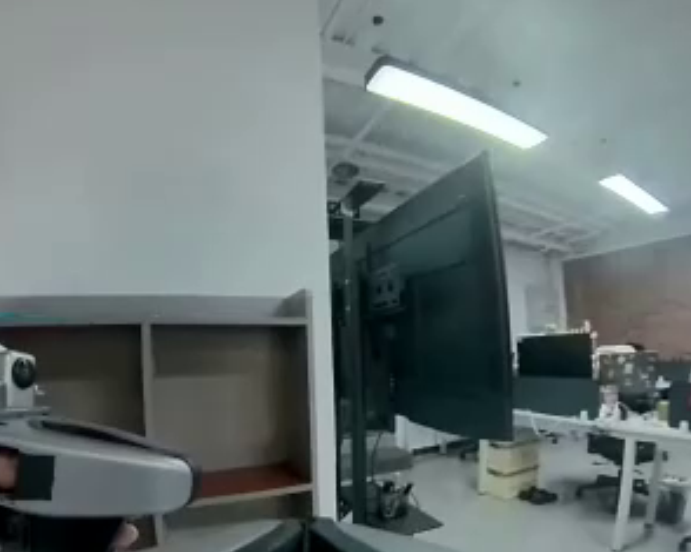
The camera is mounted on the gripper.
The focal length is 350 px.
How far away does point (548,120) sit from the point where this was shot, in metres? Format: JSON
Answer: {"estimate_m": 2.56}
Is point (144,191) farther from the camera than point (405,297), or is it the other way around? Format: JSON
Answer: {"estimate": "point (405,297)"}
Depth to point (200,416), please. [metres] Format: JSON
Answer: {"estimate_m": 0.57}
camera to point (548,158) distance pls
[metres] Format: JSON
Answer: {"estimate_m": 2.94}
please estimate depth for point (635,369)
[metres] Format: JSON
Answer: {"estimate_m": 1.81}
Point (405,297) and point (635,369): distance, in metres? Format: JSON
Answer: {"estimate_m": 1.81}
Judge whether point (403,109) lies more than 3 m away from the camera. Format: JSON
Answer: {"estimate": false}
Any idea how far point (548,120) is from point (144,191), in metres? Format: JSON
Answer: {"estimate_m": 2.93}
